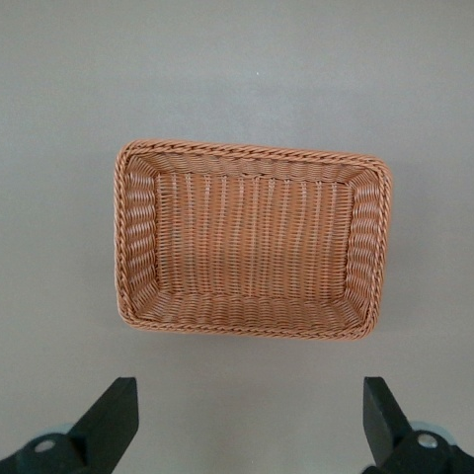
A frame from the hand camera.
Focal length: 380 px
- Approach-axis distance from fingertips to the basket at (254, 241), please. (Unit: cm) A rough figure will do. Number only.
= 38
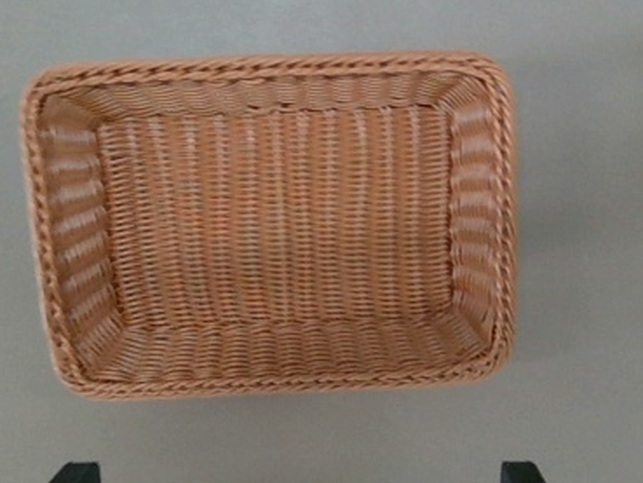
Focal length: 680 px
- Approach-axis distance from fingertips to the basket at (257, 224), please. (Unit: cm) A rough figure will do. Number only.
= 38
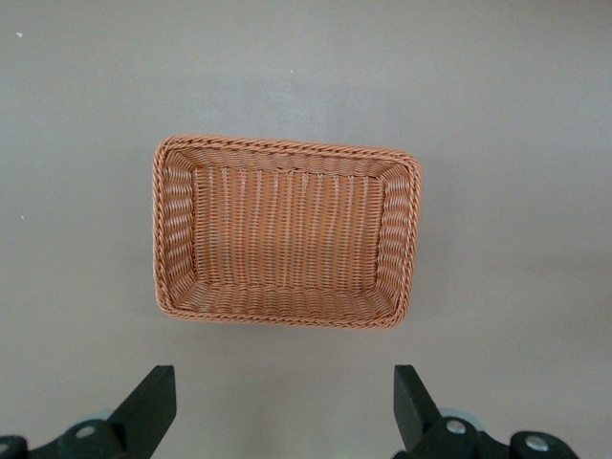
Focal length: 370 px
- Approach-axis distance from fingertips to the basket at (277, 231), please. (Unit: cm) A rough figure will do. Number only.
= 38
